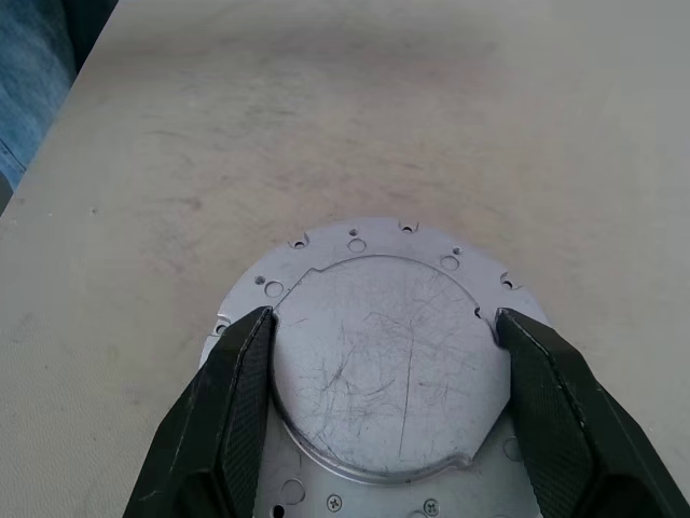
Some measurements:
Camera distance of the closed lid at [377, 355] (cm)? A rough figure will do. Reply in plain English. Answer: Measured from the camera, the closed lid at [377, 355] is 10 cm away.
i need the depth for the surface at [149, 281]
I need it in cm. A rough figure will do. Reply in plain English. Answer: From the lens, the surface at [149, 281] is about 15 cm away.
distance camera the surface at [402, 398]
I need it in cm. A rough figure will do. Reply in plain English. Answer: From where the picture was taken, the surface at [402, 398] is about 9 cm away.
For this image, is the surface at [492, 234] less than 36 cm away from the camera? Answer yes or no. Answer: yes
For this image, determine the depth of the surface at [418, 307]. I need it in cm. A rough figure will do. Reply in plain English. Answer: The range from the camera to the surface at [418, 307] is 11 cm.
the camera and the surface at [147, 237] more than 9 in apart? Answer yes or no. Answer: no
